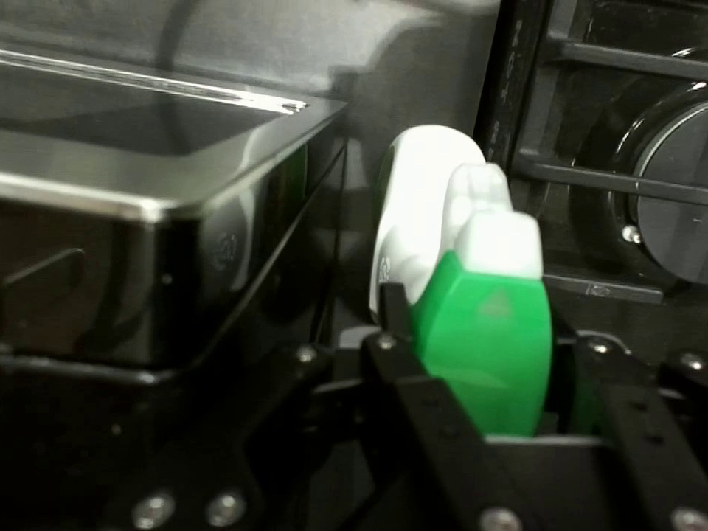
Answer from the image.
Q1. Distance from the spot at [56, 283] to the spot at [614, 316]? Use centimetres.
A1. 37.6 cm

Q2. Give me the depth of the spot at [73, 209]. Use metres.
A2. 0.084 m

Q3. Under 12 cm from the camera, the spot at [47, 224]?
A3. yes

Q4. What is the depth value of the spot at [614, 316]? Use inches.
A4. 15.0 in

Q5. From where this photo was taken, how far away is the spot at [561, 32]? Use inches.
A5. 10.7 in

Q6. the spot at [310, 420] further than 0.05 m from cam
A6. yes

